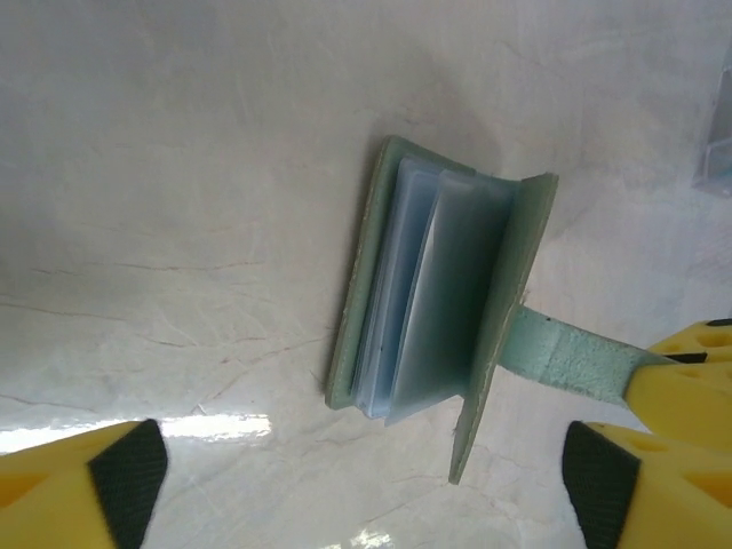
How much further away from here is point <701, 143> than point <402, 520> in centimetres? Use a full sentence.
The depth of point <701, 143> exceeds that of point <402, 520> by 13.9 centimetres.

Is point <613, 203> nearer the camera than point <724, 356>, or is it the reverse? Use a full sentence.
In this photo, of point <613, 203> and point <724, 356>, the one closer to the camera is point <724, 356>.

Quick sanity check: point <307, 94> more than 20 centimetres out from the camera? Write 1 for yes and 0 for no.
0

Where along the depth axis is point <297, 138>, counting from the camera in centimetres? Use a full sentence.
Measured from the camera, point <297, 138> is 14.4 centimetres away.

